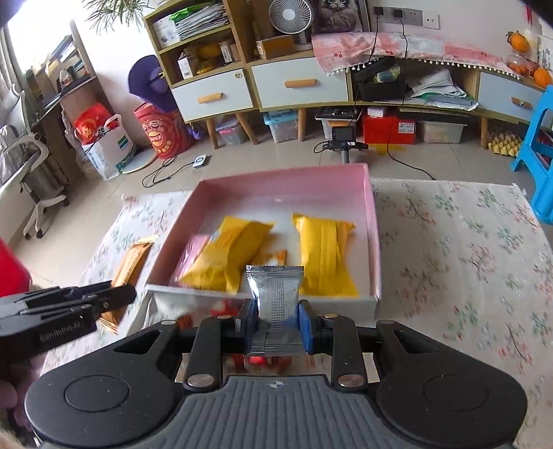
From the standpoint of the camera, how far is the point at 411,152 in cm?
90.6

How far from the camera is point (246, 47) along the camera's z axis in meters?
0.803

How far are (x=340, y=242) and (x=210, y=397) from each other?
0.219 meters

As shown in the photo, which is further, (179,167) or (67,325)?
(179,167)

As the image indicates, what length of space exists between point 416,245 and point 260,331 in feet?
0.770

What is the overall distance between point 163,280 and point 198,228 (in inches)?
4.25

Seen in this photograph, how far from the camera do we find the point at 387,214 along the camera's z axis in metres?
0.313

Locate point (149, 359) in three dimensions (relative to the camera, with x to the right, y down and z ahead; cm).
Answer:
(-3.7, 3.3, 6.2)

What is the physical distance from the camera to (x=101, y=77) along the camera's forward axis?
3.779 feet

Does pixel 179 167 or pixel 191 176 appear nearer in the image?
pixel 191 176

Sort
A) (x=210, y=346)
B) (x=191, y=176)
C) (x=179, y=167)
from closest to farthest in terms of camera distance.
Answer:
(x=210, y=346) < (x=191, y=176) < (x=179, y=167)

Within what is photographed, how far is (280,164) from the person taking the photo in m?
1.022

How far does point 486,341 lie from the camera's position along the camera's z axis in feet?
0.589

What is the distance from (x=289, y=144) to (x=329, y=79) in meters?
0.367

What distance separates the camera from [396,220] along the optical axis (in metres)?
0.303

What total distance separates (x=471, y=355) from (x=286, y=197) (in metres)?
0.314

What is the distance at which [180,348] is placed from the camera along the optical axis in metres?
0.084

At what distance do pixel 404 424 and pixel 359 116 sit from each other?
1.130 meters

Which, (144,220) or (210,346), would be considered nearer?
(210,346)

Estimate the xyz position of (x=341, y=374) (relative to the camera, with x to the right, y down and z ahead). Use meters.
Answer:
(0.016, 0.033, 0.058)

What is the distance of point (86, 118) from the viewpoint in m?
1.100

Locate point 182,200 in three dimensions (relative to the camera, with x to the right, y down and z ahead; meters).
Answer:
(-0.172, -0.079, 0.436)

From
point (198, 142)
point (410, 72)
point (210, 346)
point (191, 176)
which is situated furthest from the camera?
point (198, 142)
